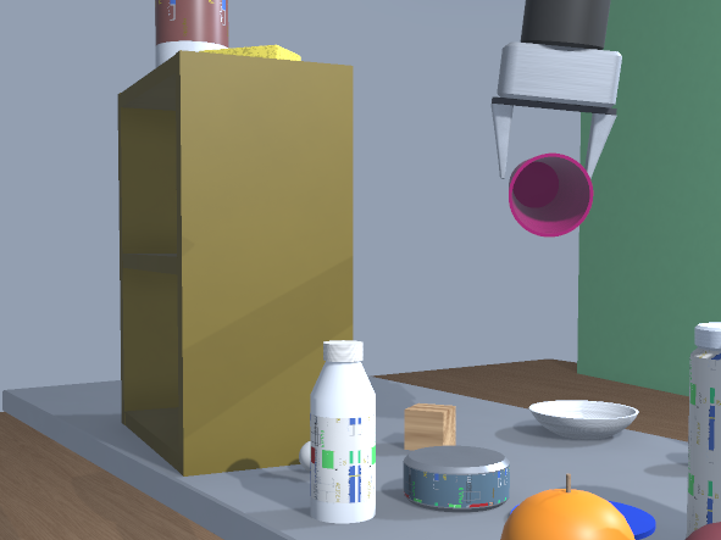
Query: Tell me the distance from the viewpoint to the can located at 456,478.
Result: Roughly 28.1 inches
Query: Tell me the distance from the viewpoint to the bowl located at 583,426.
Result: Roughly 37.8 inches
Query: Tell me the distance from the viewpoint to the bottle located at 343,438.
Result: Roughly 27.1 inches
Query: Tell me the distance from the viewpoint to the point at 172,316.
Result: Roughly 42.5 inches
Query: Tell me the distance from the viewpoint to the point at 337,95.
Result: Roughly 34.6 inches
